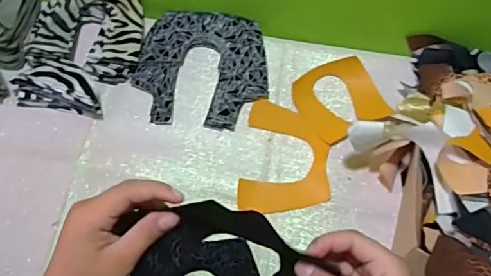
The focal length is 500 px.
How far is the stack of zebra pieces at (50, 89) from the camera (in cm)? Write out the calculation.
Endpoints: (9, 81), (99, 96)
True size ≈ 13.0 cm
Size in the image = sqrt((99 - 9)^2 + (96 - 81)^2) = 91 px
Depth = focal length * true size / size in the image = 500 * 13.0 / 91 = 71.4 cm
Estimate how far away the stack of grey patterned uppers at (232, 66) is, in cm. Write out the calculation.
Endpoints: (130, 79), (267, 79)
True size ≈ 20.4 cm
Size in the image = 267 - 130 = 137 px
Depth = focal length * true size / size in the image = 500 * 20.4 / 137 = 74.5 cm
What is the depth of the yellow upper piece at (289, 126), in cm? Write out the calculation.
Endpoints: (268, 100), (268, 213)
True size ≈ 15.7 cm
Size in the image = 213 - 100 = 113 px
Depth = focal length * true size / size in the image = 500 * 15.7 / 113 = 69.5 cm
